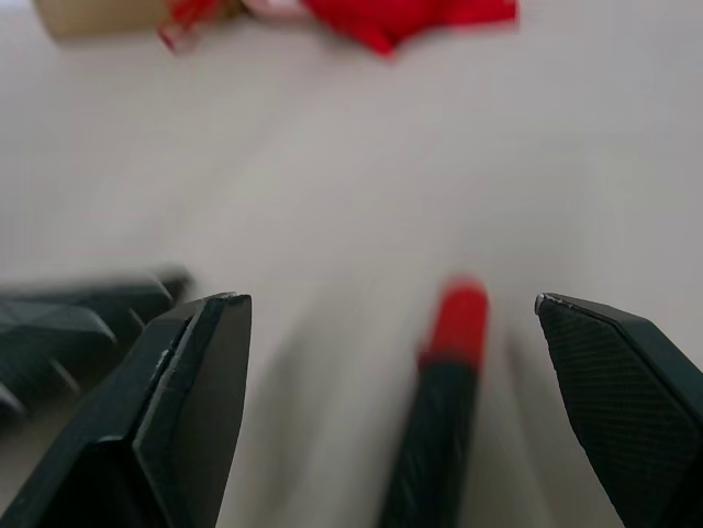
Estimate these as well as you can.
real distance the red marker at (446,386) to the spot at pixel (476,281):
0.05 metres
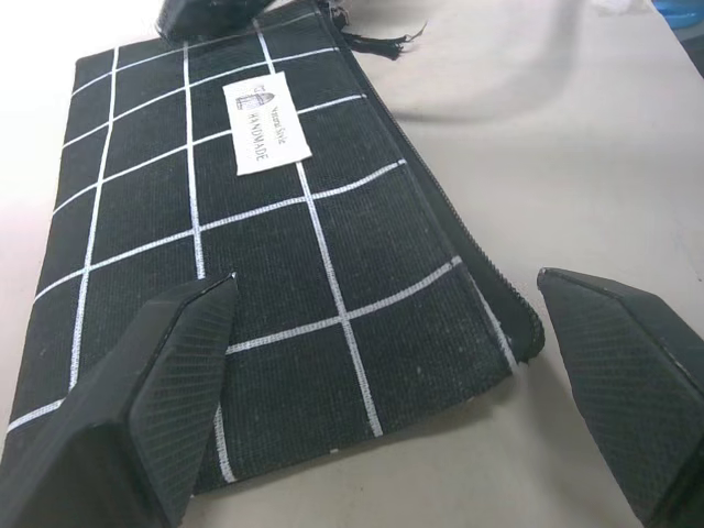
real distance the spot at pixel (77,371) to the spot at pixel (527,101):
0.18 metres
